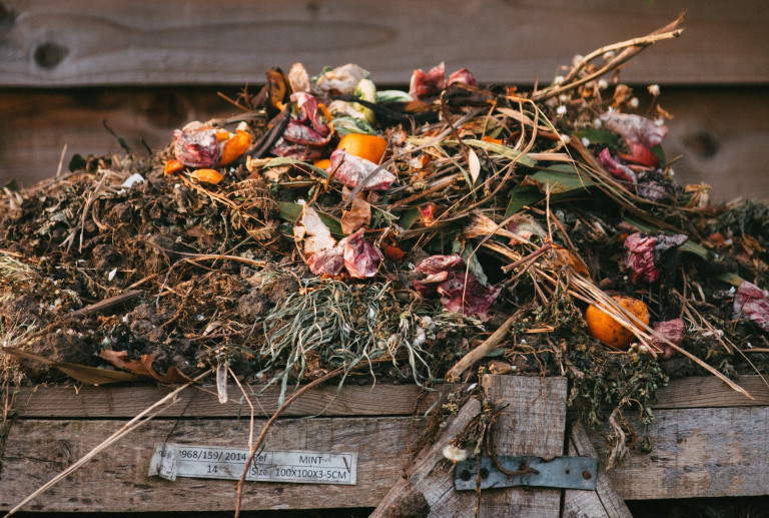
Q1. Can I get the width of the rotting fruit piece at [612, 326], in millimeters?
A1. about 67 mm

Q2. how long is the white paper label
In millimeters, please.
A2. about 195 mm

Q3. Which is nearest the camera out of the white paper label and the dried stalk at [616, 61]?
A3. the white paper label

